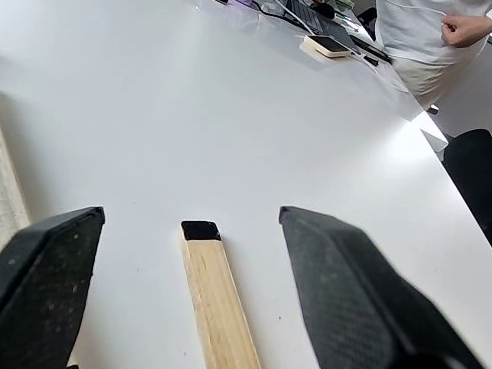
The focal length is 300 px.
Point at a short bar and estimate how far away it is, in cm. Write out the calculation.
Pixel: (224, 331)
Endpoints: (197, 328), (245, 316)
Apparent size = √((245 - 197)² + (328 - 316)²) = 49 px
Physical size ≈ 2.3 cm
Distance from the camera = focal length · physical size / apparent size = 300 · 2.3 / 49 = 14.1 cm
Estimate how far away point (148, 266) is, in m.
0.157
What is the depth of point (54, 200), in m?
0.159
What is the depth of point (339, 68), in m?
0.599
